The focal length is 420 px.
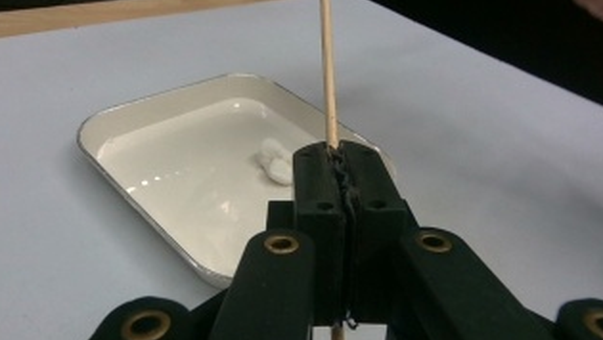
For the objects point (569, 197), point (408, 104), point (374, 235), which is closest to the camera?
point (374, 235)

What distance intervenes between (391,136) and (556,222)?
0.129 metres

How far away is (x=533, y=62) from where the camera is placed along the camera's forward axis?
2.566ft

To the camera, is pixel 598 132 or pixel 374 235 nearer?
pixel 374 235

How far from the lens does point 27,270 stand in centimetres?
18.0

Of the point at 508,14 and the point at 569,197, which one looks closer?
the point at 569,197

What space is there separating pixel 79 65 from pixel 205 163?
0.481 feet

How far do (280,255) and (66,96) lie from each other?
0.273 metres

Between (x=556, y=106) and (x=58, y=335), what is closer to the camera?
(x=58, y=335)

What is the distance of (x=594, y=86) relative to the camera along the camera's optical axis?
716 mm

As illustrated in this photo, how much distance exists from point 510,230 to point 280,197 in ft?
0.497

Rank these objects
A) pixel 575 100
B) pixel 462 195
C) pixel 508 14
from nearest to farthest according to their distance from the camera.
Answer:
pixel 462 195
pixel 575 100
pixel 508 14

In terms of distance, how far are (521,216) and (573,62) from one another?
597 millimetres

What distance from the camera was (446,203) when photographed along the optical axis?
28.0 cm

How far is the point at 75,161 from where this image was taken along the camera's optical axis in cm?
23.7

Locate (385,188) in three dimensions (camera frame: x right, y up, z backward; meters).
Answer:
(0.017, -0.004, -0.085)

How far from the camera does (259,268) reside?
66mm

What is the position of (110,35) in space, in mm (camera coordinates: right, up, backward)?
(-169, 119, -361)

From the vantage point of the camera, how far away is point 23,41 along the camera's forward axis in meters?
0.325

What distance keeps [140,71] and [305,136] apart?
144 millimetres

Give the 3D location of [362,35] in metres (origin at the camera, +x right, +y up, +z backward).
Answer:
(0.072, 0.158, -0.486)

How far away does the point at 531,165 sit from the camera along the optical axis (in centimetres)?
34.1

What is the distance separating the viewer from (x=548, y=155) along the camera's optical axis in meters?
0.360
